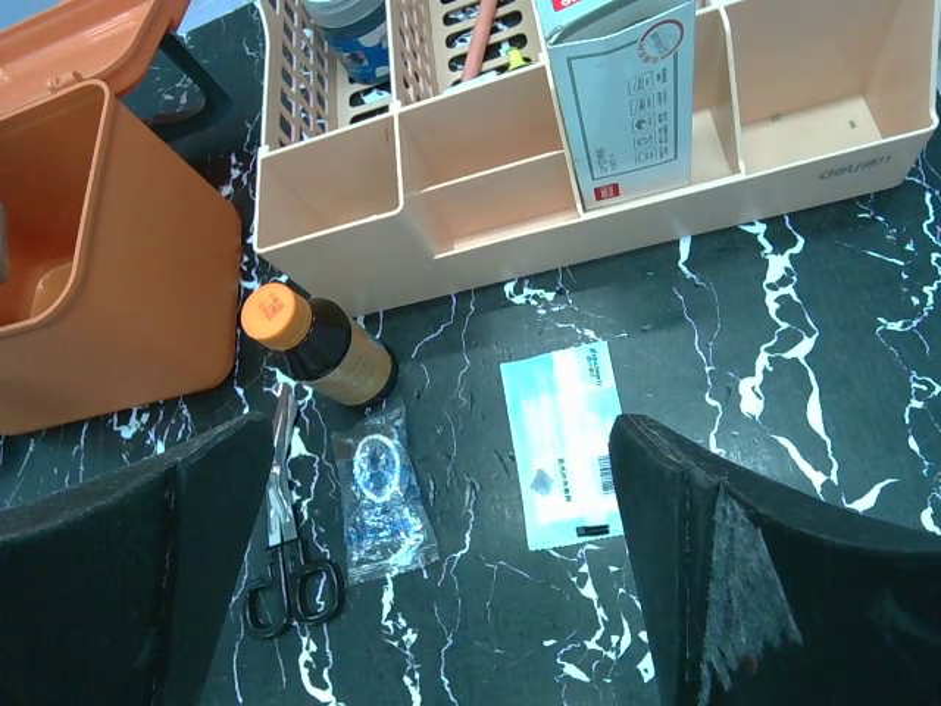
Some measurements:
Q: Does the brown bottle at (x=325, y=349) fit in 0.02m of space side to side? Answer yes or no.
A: no
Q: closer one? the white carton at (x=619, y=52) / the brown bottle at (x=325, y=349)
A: The white carton is in front.
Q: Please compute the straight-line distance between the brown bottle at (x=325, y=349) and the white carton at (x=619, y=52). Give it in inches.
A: The distance is about 7.2in.
